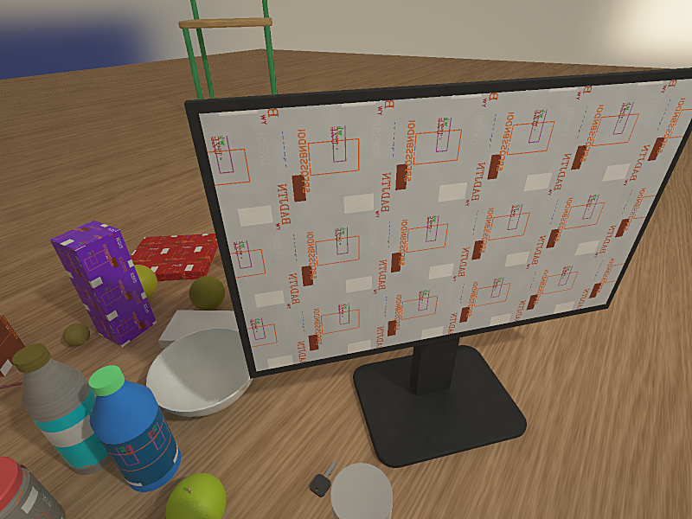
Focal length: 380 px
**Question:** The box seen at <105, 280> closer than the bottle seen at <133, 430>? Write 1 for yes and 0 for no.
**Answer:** 0

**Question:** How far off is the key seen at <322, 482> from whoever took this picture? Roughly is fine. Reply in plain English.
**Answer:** Estimated at 47 centimeters.

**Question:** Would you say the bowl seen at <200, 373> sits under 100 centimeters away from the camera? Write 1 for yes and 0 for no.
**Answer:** 1

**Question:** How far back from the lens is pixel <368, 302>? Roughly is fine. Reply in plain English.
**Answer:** It's roughly 43 centimeters from the lens.

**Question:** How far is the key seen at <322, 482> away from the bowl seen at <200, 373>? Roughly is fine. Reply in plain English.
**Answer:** 27 centimeters or so.

